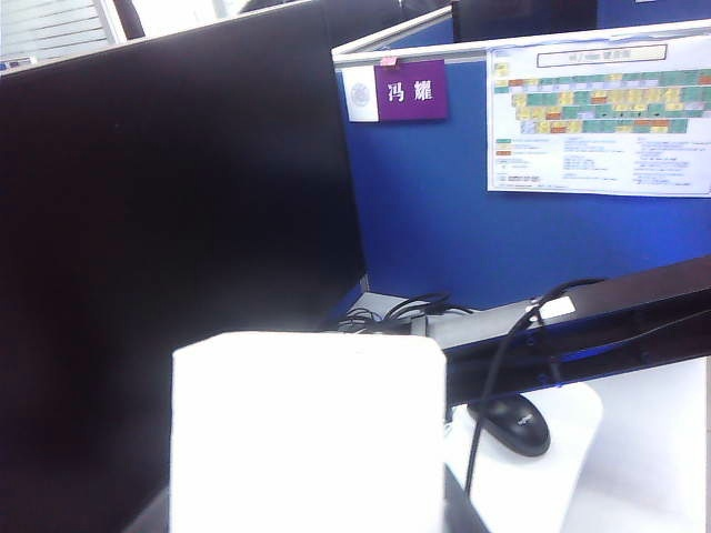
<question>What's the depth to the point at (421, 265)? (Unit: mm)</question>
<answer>939 millimeters</answer>
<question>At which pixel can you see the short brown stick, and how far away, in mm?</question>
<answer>I can't tell, because I don't see any short brown stick.</answer>
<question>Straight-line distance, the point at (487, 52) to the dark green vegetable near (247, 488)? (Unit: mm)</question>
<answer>I can't answer that: there isn't a dark green vegetable in the photo.</answer>
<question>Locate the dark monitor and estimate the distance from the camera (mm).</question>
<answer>(167, 255), 420 millimeters</answer>
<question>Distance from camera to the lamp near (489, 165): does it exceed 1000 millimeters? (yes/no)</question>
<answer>This photo doesn't show any lamp.</answer>
